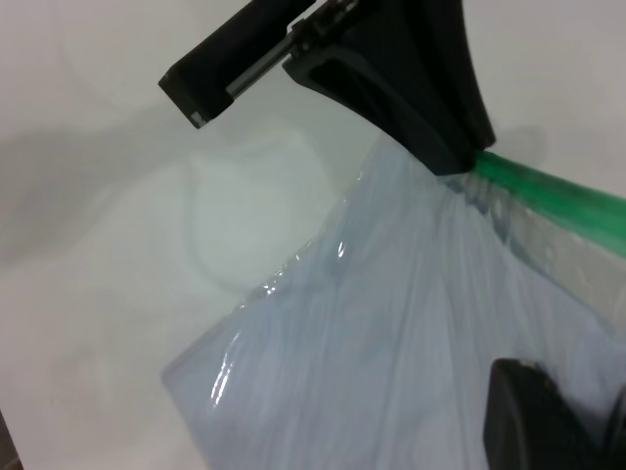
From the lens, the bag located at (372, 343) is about 363 millimetres away.
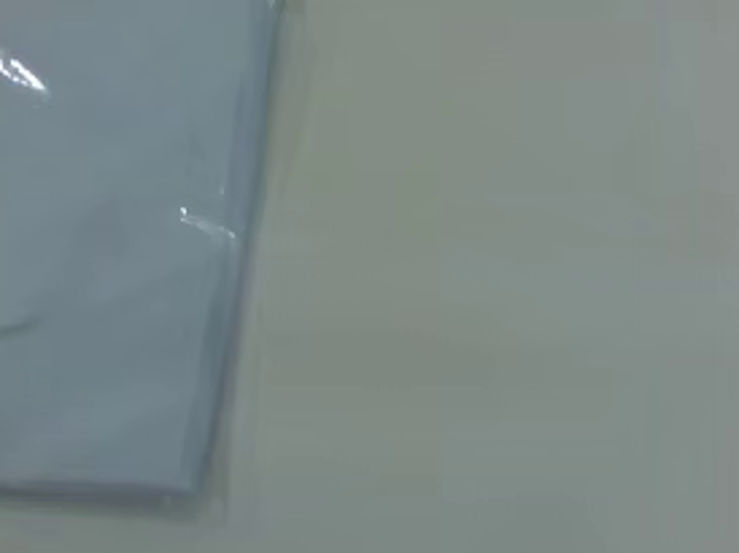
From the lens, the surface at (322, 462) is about 528 millimetres away.
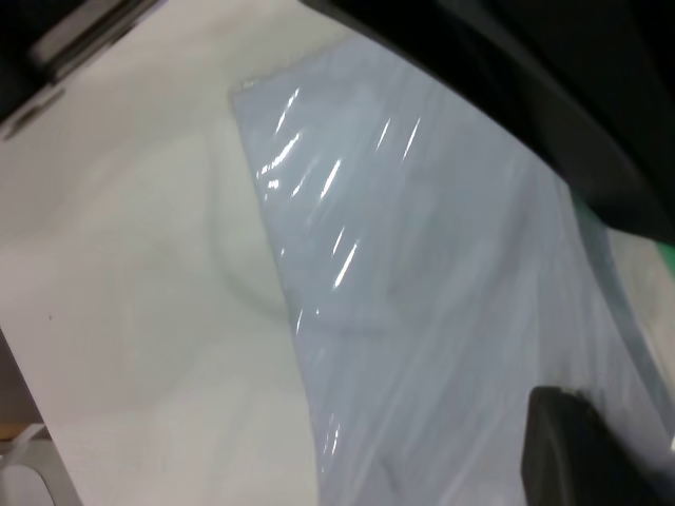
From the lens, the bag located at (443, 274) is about 312 millimetres away.
